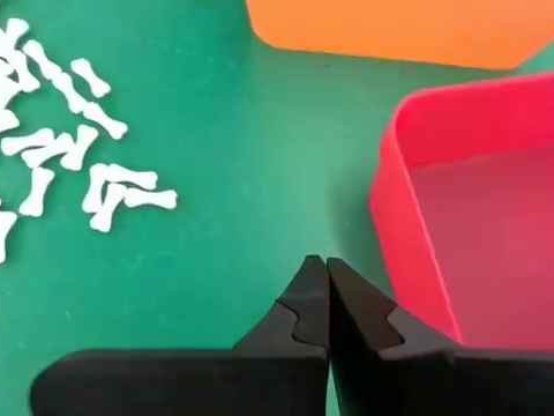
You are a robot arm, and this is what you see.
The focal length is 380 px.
Operator: Depth-wise, which is further back, pixel (x=70, y=127) or pixel (x=412, y=112)? Reply in plain English.
Robot: Pixel (x=70, y=127) lies farther out.
Operator: What distance separates pixel (x=487, y=145) from the camera in millimeters? Reply in plain English.
Robot: The depth is 195 millimeters.
Operator: Give me the depth of pixel (x=297, y=136). I need it in millimeters. Reply in plain English.
Robot: Approximately 205 millimeters.
